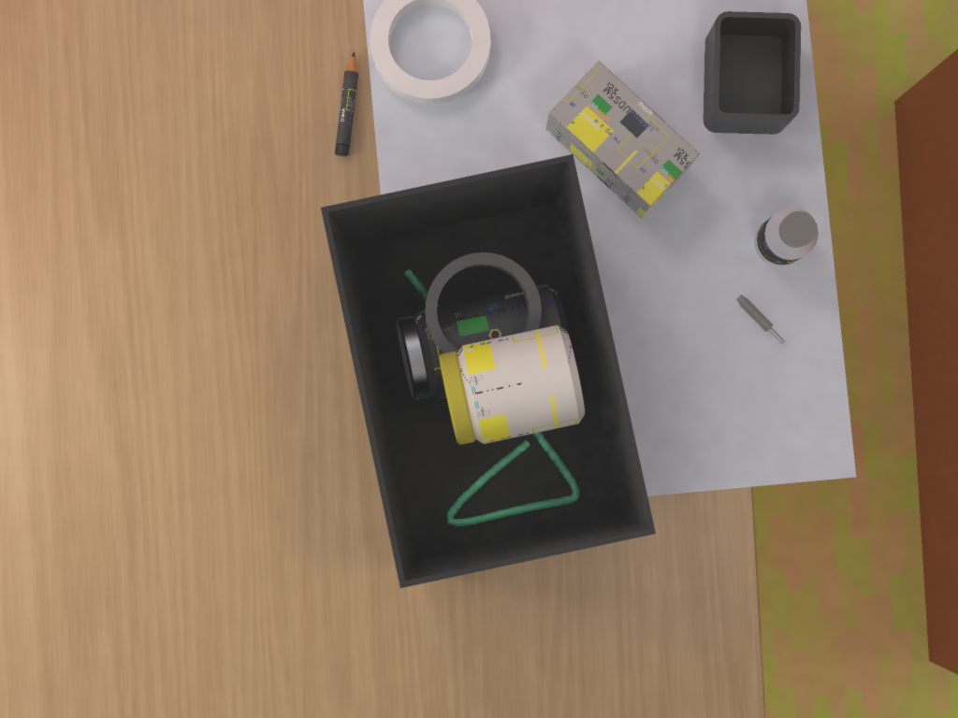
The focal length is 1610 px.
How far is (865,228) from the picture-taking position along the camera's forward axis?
2.210m

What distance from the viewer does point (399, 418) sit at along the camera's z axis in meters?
1.457

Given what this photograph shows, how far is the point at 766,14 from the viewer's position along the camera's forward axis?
1.413 meters

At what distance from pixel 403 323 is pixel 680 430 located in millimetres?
284

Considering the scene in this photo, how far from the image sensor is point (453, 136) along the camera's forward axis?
4.834ft

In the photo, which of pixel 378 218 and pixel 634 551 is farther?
pixel 634 551

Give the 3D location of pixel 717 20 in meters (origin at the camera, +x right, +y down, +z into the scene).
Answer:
(0.209, -0.297, 1.413)

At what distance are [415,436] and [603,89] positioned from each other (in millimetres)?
351

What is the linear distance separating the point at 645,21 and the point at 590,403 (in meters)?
0.355

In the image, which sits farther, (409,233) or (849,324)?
(849,324)

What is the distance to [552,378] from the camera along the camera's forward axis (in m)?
1.236

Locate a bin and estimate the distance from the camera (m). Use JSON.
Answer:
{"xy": [752, 72], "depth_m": 1.473}

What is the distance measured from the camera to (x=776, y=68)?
147.3cm

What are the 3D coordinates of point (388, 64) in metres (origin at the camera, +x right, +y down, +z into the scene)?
(-0.081, -0.265, 1.453)

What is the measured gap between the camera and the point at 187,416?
4.792 feet

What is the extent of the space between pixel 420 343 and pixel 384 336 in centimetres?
12.8

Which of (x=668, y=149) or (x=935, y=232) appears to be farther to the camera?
(x=935, y=232)

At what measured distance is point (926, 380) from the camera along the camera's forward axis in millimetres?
2125
